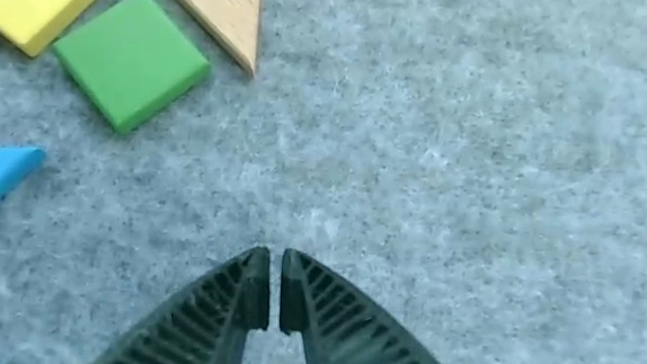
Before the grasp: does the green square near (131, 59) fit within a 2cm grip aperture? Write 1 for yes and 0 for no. 0
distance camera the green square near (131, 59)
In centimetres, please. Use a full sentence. The distance between the lens and the green square near (131, 59) is 15.6cm.
